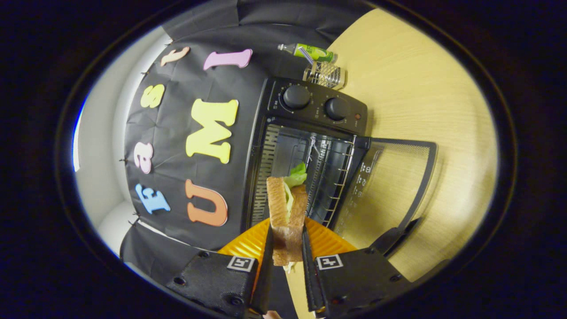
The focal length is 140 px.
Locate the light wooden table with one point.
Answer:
(421,88)

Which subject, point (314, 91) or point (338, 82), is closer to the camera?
point (314, 91)

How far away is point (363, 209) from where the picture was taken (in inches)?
7.66

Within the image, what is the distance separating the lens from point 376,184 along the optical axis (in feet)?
0.60

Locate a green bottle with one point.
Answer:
(312, 52)

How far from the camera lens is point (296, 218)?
0.11 metres

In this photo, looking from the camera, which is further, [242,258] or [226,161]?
[226,161]

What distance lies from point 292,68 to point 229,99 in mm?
377

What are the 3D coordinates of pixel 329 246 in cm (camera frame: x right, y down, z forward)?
(2.9, 6.6, 7.7)

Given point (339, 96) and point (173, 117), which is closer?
point (339, 96)

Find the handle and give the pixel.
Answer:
(394, 237)

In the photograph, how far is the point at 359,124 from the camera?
0.20 metres

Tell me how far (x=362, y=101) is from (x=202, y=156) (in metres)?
0.73

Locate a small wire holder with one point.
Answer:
[325, 74]

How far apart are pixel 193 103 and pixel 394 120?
0.88 m

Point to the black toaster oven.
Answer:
[310, 146]

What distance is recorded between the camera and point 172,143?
62.9 cm

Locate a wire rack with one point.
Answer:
(334,177)

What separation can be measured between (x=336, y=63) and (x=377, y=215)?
1.625 feet

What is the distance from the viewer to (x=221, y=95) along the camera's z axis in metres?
0.60

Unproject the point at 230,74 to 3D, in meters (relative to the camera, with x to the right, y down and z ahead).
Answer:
(-0.306, -0.539, 0.577)

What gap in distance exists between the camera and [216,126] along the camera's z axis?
63.5 cm

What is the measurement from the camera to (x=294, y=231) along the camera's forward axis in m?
0.10
